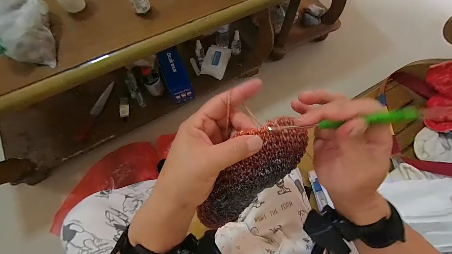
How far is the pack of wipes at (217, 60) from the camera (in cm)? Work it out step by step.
Endpoints: (227, 48), (216, 78)
Actual size ~ 14.8 cm
Size in pixels = sqrt((227 - 216)**2 + (78 - 48)**2) = 32 px
Focal length ~ 200 px
Depth = focal length * actual size / size in pixels = 200 * 14.8 / 32 = 92.5 cm
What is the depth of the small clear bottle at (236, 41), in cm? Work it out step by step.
Endpoints: (238, 30), (235, 55)
Actual size ~ 11.2 cm
Size in pixels = sqrt((238 - 235)**2 + (55 - 30)**2) = 25 px
Depth = focal length * actual size / size in pixels = 200 * 11.2 / 25 = 89.6 cm
